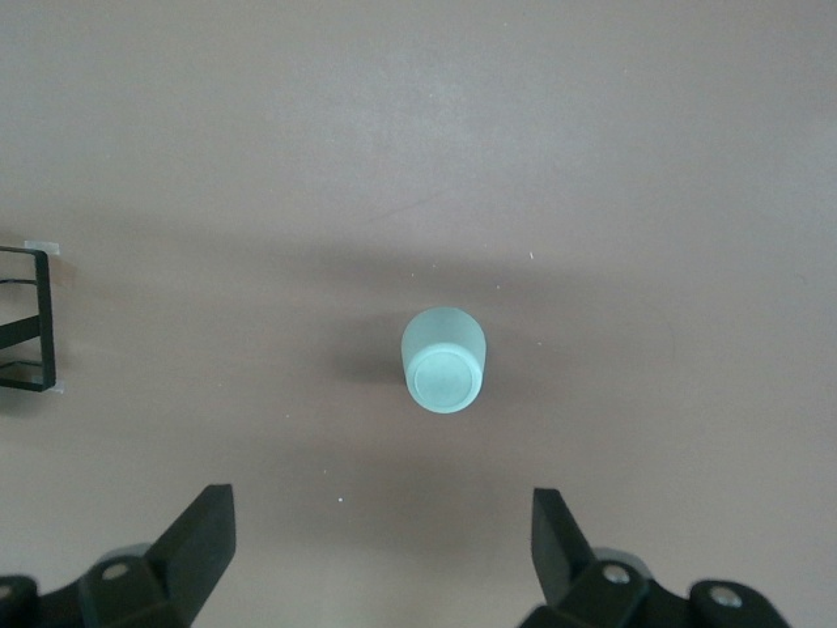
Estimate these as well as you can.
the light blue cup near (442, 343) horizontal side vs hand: right
